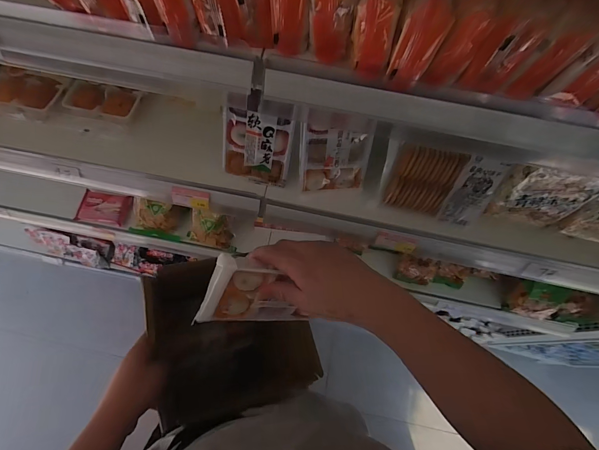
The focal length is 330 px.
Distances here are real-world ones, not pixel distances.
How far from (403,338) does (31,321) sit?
70.30 inches

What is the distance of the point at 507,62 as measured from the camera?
0.901ft

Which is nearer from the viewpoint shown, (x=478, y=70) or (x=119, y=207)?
(x=478, y=70)

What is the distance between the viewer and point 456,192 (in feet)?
1.802

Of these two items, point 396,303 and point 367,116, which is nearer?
point 396,303

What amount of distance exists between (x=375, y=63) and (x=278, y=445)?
39.5 centimetres

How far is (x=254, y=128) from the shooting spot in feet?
1.704

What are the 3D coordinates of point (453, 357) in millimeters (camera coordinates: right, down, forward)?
(172, 148, 382)

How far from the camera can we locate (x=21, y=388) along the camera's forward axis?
4.566 ft

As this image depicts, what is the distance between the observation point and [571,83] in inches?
10.97

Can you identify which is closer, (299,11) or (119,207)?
(299,11)

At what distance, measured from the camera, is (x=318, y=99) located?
19.27 inches

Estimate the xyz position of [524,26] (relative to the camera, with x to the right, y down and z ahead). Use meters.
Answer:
(0.164, -0.145, 0.245)

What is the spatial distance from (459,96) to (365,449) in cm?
37.7

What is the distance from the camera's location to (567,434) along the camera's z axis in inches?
14.20

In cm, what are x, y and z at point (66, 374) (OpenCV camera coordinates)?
(-108.5, 69.3, 147.2)

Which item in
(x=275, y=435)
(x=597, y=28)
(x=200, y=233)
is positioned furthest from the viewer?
(x=200, y=233)

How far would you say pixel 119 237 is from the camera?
97.3 centimetres

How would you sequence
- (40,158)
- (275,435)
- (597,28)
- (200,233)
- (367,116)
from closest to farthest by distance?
1. (597,28)
2. (275,435)
3. (367,116)
4. (40,158)
5. (200,233)

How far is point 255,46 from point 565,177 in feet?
1.506

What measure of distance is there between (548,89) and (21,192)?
1.249 m

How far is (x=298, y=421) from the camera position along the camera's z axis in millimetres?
434

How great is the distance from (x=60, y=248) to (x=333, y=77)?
150.1 cm
